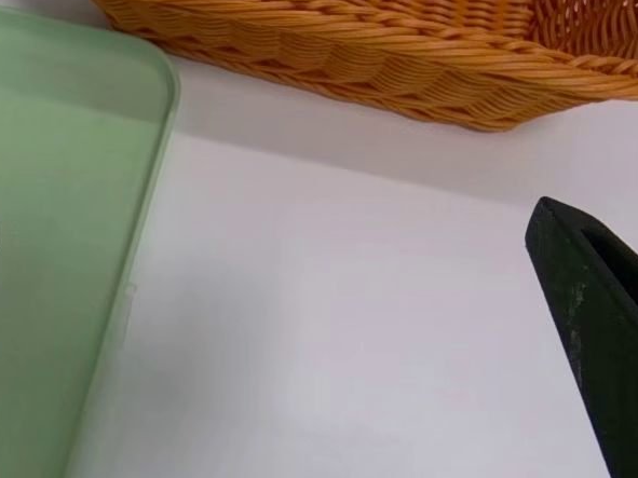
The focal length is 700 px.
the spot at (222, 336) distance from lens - 31.0 cm.
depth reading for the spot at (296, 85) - 37.2 cm.
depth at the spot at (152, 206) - 33.0 cm.
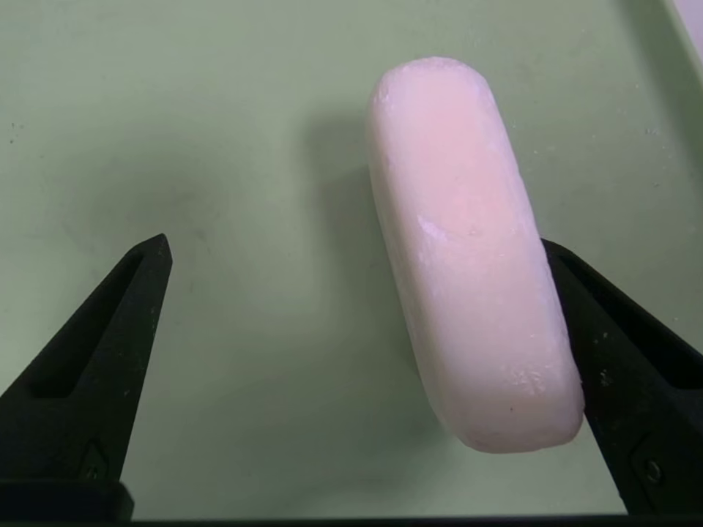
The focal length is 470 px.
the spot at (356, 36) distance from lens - 16.8 cm.
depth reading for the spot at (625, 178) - 16.1 cm.
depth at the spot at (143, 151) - 16.2 cm.
